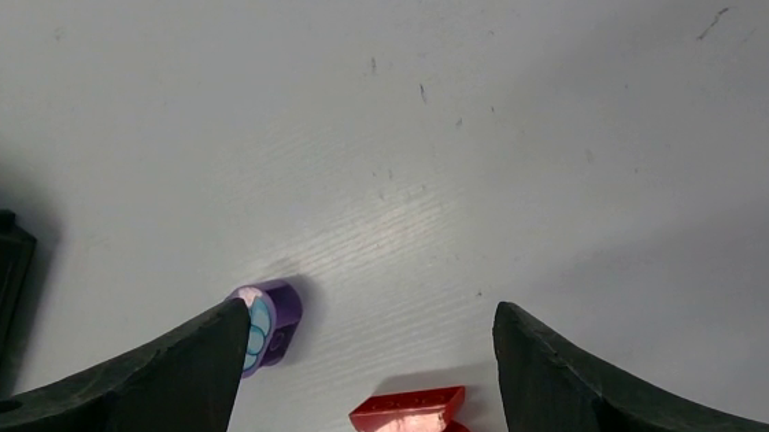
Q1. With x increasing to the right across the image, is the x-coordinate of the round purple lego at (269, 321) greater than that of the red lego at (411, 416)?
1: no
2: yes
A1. 1

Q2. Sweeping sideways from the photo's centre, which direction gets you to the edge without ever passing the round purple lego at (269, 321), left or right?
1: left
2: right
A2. 2

